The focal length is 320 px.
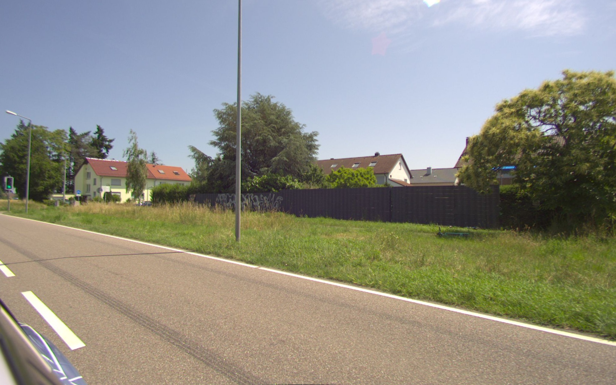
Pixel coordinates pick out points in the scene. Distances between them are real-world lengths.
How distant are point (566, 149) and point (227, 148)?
2761 cm

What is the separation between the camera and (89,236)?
1269cm

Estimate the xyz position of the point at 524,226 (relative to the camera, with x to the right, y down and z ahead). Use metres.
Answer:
(9.74, 1.53, 14.11)

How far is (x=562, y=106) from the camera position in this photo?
11077 millimetres

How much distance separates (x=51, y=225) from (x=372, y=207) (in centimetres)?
1889

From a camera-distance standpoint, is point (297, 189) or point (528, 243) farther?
point (297, 189)

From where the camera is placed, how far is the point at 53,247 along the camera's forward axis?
9.92m

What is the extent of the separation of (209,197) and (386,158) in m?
35.0

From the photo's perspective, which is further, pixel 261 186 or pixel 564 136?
pixel 261 186

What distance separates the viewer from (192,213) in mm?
17792

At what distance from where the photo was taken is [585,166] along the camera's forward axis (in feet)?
32.0

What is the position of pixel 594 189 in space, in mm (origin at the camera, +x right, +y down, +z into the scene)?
(9030, -53, 9924)

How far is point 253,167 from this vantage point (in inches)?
1286

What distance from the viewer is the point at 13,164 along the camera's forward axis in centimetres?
7253

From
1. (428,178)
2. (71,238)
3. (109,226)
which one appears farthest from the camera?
(428,178)

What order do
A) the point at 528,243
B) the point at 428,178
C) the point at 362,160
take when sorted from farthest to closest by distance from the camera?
the point at 428,178, the point at 362,160, the point at 528,243

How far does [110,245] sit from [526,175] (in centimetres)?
1407

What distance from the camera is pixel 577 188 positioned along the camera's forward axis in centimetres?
1029

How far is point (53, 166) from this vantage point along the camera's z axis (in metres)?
77.2

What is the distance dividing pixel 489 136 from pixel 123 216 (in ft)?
73.7

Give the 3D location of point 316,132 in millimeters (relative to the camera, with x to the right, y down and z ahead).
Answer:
(1359, -5939, 33231)

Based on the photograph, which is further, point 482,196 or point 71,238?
point 482,196

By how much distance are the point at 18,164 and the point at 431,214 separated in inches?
3562
